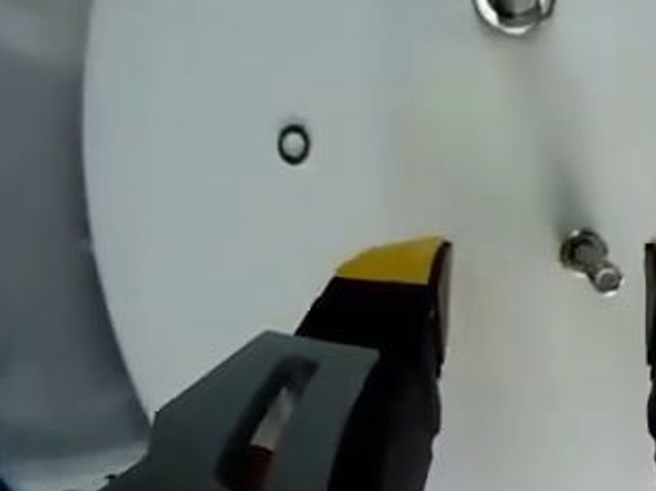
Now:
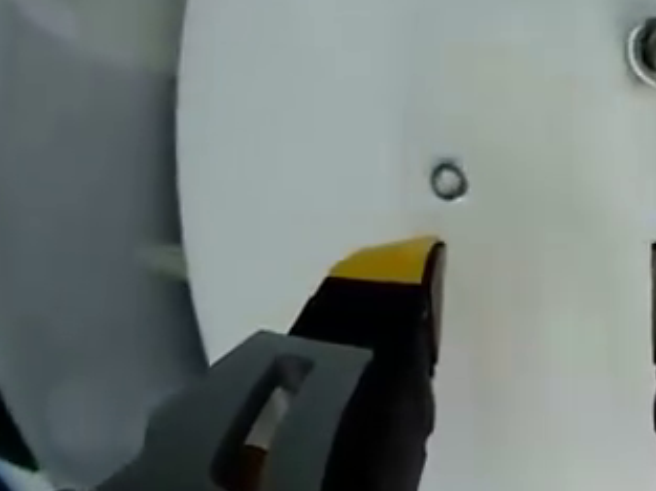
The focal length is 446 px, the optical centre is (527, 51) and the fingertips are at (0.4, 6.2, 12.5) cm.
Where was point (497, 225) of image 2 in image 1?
[366, 193]
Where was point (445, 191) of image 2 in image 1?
[292, 156]
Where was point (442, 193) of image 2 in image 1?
[289, 157]
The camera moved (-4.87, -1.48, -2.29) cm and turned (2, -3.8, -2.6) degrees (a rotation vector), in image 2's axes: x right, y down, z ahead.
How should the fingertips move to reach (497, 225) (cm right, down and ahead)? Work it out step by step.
Match in image 1: (366, 193)
Lens distortion: too large to triangulate
Estimated depth: about 20.4 cm
Right of the camera: about -1.4 cm
Down from the camera: about 8.4 cm
From the fingertips = (right, down, depth) - fingertips = (-1.4, 8.4, 20.4) - (0.4, 6.2, 12.5) = (-1.8, 2.2, 7.9) cm
Between the fingers? no
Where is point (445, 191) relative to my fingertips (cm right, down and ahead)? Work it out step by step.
Match in image 1: (292, 156)
Lens distortion: too large to triangulate
Estimated depth: about 20.9 cm
Right of the camera: about -4.0 cm
Down from the camera: about 6.9 cm
From the fingertips = (right, down, depth) - fingertips = (-4.0, 6.9, 20.9) - (0.4, 6.2, 12.5) = (-4.4, 0.7, 8.4) cm
Between the fingers? no
